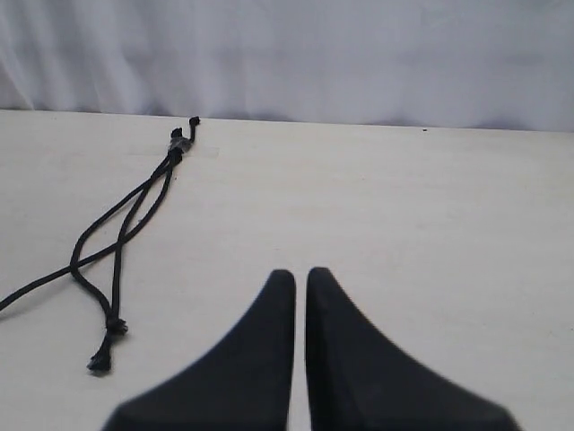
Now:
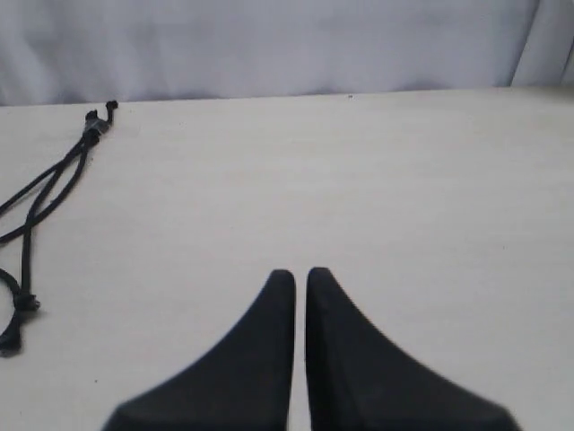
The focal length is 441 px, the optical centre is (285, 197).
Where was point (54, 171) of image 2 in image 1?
[141, 190]
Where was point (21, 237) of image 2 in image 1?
[112, 254]
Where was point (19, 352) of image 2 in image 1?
[109, 372]
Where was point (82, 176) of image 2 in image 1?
[167, 196]
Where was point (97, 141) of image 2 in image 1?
[180, 160]
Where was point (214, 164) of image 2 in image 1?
[286, 196]
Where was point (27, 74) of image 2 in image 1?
[121, 86]
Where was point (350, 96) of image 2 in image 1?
[425, 130]
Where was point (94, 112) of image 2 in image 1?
[179, 130]
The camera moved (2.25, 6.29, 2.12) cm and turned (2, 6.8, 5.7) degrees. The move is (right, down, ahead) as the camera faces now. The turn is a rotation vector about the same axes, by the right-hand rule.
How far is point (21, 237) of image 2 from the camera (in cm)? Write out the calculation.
Same point in image 1: (112, 254)
Lens distortion: small
With the camera's turn undone = (112, 254) rotated by (-2, -6.8, -5.7) degrees = (55, 294)
Shift in y = 294 - 237 = 57 px
Pixels from centre = 294 - 197 = 97 px
Depth = (focal length * move down - pixels from centre * move ahead) / shift = (441 * 6.29 - 97 * 2.12) / 57 = (2773.89 - 205.64) / 57 = 2568.25 / 57 = 45.1 cm
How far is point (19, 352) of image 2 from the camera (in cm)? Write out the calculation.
Same point in image 1: (109, 372)
Lens distortion: small
With the camera's turn undone = (109, 372) rotated by (-2, -6.8, -5.7) degrees = (63, 421)
Shift in y = 421 - 352 = 69 px
Pixels from centre = 421 - 197 = 224 px
Depth = (focal length * move down - pixels from centre * move ahead) / shift = (441 * 6.29 - 224 * 2.12) / 69 = (2773.89 - 474.88) / 69 = 2299.01 / 69 = 33.3 cm
